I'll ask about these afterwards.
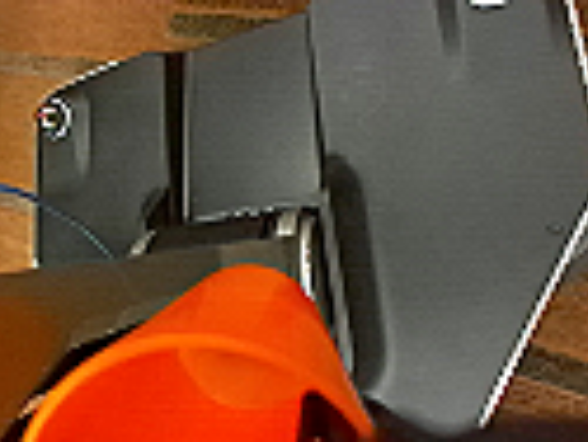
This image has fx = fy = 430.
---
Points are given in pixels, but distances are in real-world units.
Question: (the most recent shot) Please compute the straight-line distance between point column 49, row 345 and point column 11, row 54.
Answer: I get 109.9 cm.

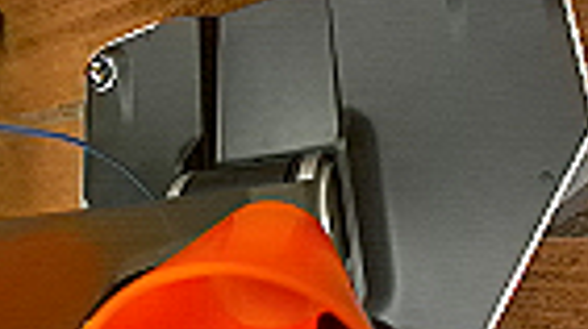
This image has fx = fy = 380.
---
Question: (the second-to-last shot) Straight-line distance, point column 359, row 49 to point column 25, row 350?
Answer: They're about 39.3 cm apart.

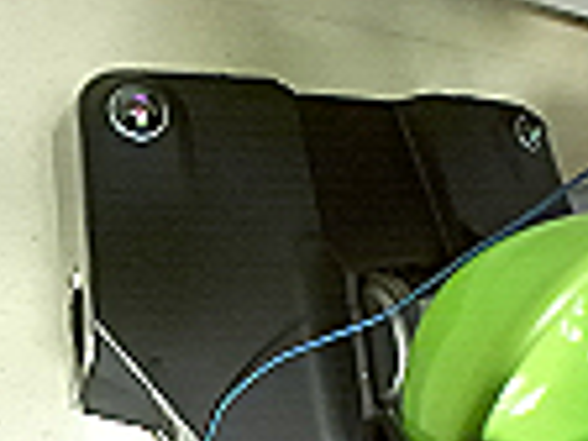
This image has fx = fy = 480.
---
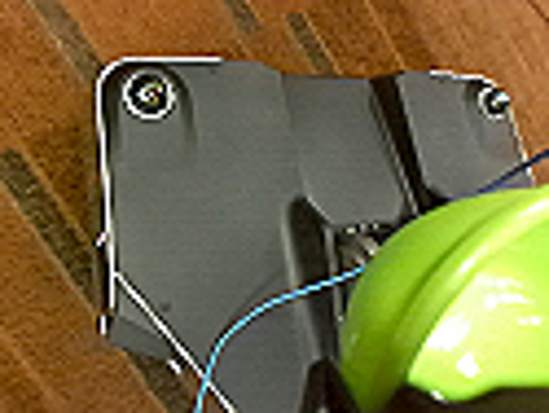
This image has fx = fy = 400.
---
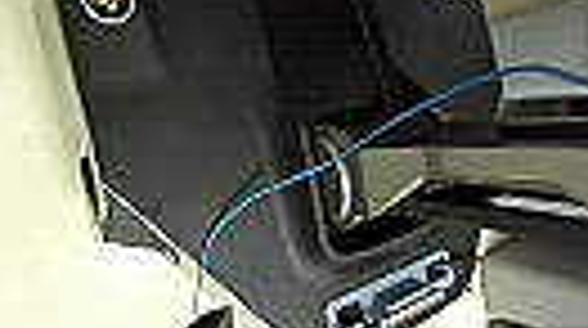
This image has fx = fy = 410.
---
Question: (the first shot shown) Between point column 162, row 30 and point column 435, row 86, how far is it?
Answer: I'd say 63.4 cm.

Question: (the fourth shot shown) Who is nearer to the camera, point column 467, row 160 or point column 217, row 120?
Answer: Point column 217, row 120 is closest.

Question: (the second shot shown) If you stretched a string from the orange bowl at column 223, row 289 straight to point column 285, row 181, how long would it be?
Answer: Somewhere around 17.8 cm.

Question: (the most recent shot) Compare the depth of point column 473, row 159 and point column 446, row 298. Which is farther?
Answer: Point column 446, row 298 is further away.

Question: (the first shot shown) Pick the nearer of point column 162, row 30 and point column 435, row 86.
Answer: The nearer one is point column 435, row 86.

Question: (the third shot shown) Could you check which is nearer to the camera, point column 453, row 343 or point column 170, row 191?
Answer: Point column 453, row 343 is closer to the camera.

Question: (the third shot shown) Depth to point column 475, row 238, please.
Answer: It's roughly 57.7 cm from the lens.

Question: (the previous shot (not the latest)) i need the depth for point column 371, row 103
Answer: Somewhere near 61.3 cm.

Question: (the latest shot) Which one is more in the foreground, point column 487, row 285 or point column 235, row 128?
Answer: That's point column 235, row 128.

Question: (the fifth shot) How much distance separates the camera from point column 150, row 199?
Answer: Roughly 44.0 cm from the viewpoint.

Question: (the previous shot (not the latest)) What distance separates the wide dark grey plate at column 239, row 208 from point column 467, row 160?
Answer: About 38.6 cm, straight-line.

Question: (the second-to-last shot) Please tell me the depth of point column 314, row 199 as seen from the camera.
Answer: It's about 51.7 cm away.

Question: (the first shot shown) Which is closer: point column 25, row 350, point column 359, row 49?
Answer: Point column 25, row 350, I think.

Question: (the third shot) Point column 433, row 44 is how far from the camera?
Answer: 104.4 cm, roughly.

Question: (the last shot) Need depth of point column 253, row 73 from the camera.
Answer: Somewhere near 49.0 cm.

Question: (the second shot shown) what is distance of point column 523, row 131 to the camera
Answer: It's roughly 35.3 cm from the lens.

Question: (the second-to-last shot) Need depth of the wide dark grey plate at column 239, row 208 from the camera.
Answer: Maybe 45.1 cm.

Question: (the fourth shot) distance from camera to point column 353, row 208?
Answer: It's about 53.8 cm away.

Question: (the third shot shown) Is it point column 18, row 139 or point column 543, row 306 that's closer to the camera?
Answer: Point column 543, row 306, it seems.

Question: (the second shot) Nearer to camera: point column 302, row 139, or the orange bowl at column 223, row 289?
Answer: The orange bowl at column 223, row 289 is the nearer one.

